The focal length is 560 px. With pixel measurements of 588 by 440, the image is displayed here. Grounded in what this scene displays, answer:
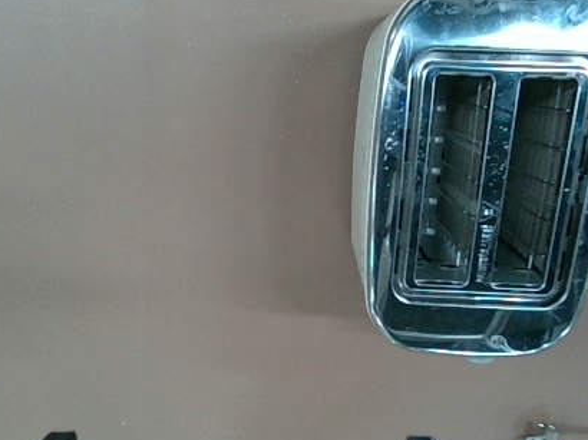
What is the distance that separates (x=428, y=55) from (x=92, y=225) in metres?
0.377

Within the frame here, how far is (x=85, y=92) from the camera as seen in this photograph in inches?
20.91

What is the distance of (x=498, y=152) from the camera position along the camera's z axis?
1.161ft

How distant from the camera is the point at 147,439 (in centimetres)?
62.2

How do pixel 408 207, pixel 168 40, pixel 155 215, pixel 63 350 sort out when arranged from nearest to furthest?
pixel 408 207, pixel 168 40, pixel 155 215, pixel 63 350

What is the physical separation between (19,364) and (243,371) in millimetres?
250

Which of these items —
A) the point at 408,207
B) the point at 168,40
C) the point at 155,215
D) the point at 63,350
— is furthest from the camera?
the point at 63,350

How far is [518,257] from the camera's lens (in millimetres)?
413

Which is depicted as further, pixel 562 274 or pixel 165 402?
pixel 165 402

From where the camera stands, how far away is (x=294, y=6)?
50.9 centimetres

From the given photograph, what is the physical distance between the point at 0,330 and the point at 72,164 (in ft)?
0.681

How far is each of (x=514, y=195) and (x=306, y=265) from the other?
0.221 metres

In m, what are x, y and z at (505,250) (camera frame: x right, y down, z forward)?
(0.160, 0.023, 0.421)

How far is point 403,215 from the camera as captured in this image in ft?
1.210

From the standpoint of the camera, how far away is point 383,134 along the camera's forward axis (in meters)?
0.356

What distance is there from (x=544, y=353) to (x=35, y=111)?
1.883 feet

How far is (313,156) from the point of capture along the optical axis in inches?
21.31

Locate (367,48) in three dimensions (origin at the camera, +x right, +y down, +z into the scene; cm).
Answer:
(6.4, -14.9, 49.0)

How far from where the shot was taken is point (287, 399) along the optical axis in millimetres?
605

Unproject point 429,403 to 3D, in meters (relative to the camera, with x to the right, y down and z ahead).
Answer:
(0.149, 0.202, 0.601)

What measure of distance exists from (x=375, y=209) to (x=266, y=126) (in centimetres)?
20.0

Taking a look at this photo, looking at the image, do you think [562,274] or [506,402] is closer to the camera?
[562,274]

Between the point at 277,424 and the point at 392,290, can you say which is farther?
the point at 277,424
